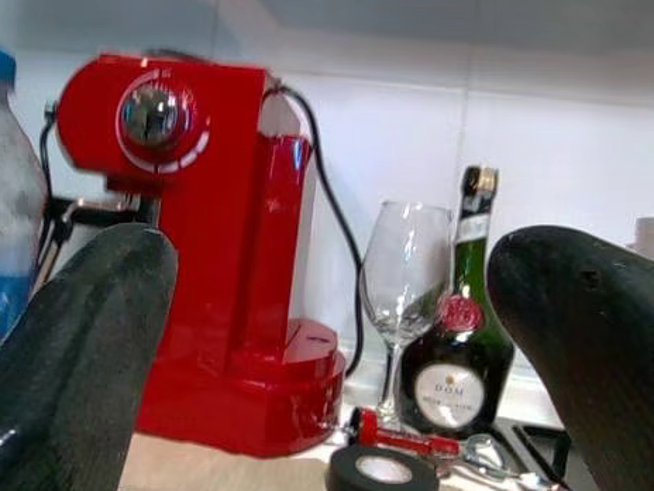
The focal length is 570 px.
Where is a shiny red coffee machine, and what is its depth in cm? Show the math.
Location: (195, 136)
Edge pixels: (162, 58), (268, 455)
Size in pixels = √((268 - 162)² + (455 - 58)²) = 411 px
Actual size ≈ 29.9 cm
Distance = focal length · actual size / size in pixels = 570 · 29.9 / 411 = 41.5 cm
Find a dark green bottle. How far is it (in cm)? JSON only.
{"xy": [454, 368], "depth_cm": 46.8}
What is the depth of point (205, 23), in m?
0.649
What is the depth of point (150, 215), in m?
0.467
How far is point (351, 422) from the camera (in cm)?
44.1
